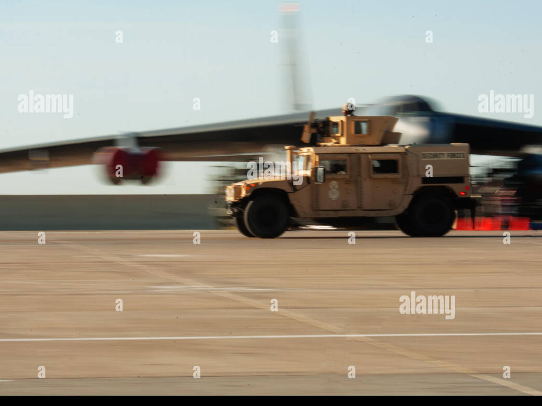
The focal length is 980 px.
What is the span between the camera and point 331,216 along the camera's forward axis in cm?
2306

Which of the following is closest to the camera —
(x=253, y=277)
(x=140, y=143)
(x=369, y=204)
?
(x=253, y=277)

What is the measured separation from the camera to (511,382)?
5.79m

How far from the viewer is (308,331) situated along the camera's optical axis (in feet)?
26.2

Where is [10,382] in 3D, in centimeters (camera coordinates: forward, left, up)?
(580, 155, -107)

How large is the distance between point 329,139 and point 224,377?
18.6 m

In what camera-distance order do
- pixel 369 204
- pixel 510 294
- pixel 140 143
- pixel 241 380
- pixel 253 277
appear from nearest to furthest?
pixel 241 380 → pixel 510 294 → pixel 253 277 → pixel 369 204 → pixel 140 143

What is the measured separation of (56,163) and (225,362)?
29.7 meters

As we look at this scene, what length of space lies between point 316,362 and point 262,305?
327cm

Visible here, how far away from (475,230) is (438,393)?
81.0 ft

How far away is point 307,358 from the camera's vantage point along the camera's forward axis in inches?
264

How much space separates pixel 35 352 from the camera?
6.96 m

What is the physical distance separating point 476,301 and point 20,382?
5722mm

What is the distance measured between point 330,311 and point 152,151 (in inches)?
754

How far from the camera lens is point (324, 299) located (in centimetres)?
1038

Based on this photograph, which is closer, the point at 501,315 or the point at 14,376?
the point at 14,376

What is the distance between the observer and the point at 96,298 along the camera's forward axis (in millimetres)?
10429

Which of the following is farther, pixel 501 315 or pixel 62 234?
pixel 62 234

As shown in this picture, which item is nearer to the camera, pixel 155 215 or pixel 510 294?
pixel 510 294

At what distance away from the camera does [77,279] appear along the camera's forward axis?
12.6 metres

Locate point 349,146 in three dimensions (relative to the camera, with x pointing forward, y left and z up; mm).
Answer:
(23296, -1865, 1346)
